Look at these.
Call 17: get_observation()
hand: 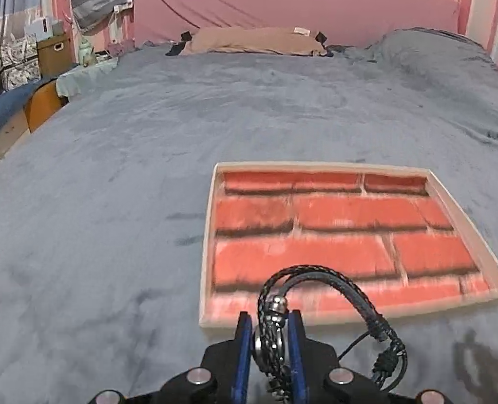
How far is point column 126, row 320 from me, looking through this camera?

0.248 metres.

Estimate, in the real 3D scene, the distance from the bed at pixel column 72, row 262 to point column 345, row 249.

0.317 metres.

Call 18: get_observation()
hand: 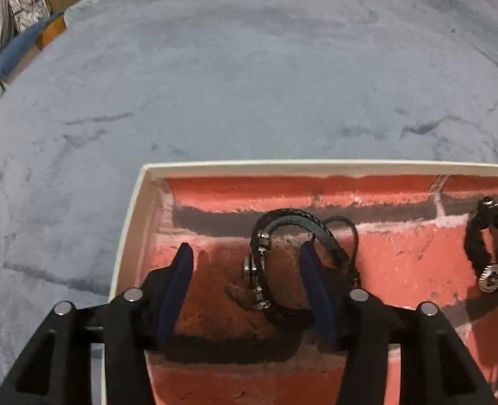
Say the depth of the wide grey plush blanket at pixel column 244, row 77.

0.229 metres.

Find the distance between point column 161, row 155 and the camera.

0.184 metres.

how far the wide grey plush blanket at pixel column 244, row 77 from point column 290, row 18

0.186 metres.

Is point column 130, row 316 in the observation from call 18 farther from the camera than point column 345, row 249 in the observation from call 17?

No.

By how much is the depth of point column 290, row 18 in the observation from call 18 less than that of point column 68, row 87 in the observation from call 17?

1.119 metres.

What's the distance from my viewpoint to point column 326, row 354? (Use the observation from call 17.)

0.083 metres.

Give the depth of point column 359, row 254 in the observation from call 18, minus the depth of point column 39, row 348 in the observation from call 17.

-0.072 metres.

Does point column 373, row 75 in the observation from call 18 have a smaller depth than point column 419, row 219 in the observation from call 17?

Yes.

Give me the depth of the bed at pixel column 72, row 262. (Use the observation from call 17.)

0.303 metres.

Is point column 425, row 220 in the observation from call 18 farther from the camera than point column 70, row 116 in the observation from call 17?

No.

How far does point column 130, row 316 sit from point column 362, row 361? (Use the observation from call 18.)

0.069 metres.

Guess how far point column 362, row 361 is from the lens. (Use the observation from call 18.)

0.052 metres.

